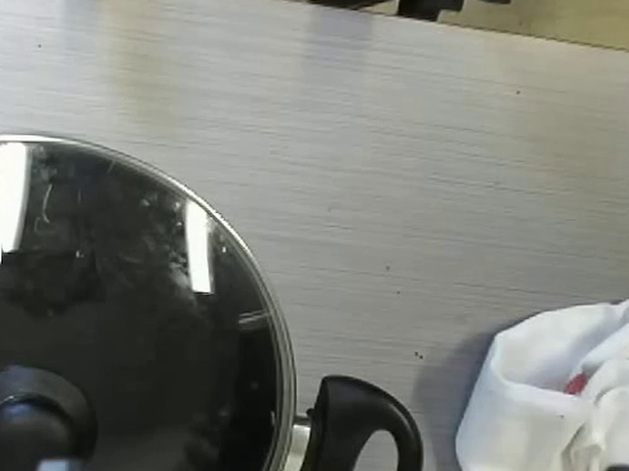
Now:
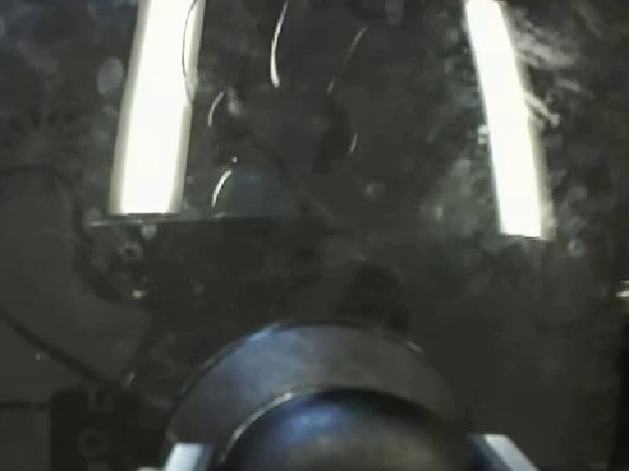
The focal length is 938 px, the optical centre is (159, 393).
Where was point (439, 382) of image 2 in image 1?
[80, 389]
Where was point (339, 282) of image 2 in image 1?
[50, 341]
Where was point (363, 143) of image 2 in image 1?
[60, 281]
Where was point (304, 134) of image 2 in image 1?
[33, 277]
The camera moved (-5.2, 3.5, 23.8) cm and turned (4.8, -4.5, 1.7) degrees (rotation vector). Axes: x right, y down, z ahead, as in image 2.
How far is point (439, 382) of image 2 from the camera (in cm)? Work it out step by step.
Match in image 1: (80, 389)
Lens distortion: small
With the camera's turn undone = (80, 389) rotated by (-4.8, 4.5, -1.7) degrees = (155, 469)
Disparity in x = 155 − 439 = -284 px
Pixels from centre = 155 − 159 = -4 px
Depth = (focal length × move right − pixels from centre × move ahead) / disparity = (938 × (-5.2) − (-4) × 23.8) / (-284) = (-4877.6 − (-95.2)) / (-284) = -4782.4 / (-284) = 16.8 cm
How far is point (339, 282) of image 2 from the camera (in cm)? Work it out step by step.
Match in image 1: (50, 341)
Lens distortion: small
With the camera's turn undone = (50, 341) rotated by (-4.8, 4.5, -1.7) degrees = (124, 422)
Disparity in x = 124 − 339 = -215 px
Pixels from centre = 124 − 159 = -35 px
Depth = (focal length × move right − pixels from centre × move ahead) / disparity = (938 × (-5.2) − (-35) × 23.8) / (-215) = (-4877.6 − (-833)) / (-215) = -4044.6 / (-215) = 18.8 cm
